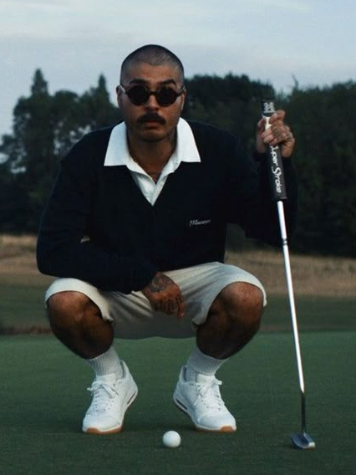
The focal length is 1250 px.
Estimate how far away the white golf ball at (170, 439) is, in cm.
474.2
